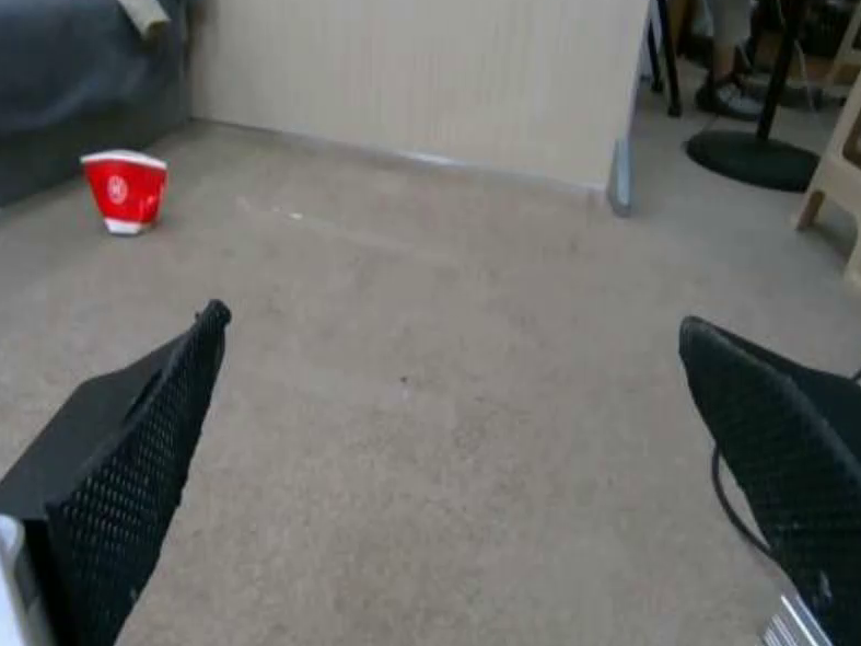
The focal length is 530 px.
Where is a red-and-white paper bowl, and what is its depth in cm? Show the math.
Location: (127, 180)
Edge pixels: (96, 200), (167, 176)
Span in pixels = sqrt((167 - 96)^2 + (200 - 176)^2) = 75 px
Physical span: about 12.8 cm
Distance = focal length * physical span / span in pixels = 530 * 12.8 / 75 = 90.5 cm
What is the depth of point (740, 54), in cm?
209.0
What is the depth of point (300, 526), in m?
0.523
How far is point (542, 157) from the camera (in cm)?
133.3
